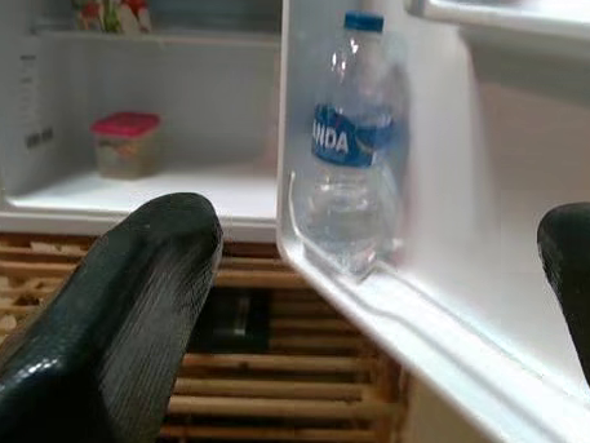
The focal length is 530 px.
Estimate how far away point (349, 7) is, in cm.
38.6
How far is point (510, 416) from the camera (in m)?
0.292
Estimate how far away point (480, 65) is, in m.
0.325
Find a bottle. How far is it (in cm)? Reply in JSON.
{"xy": [342, 202], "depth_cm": 39.5}
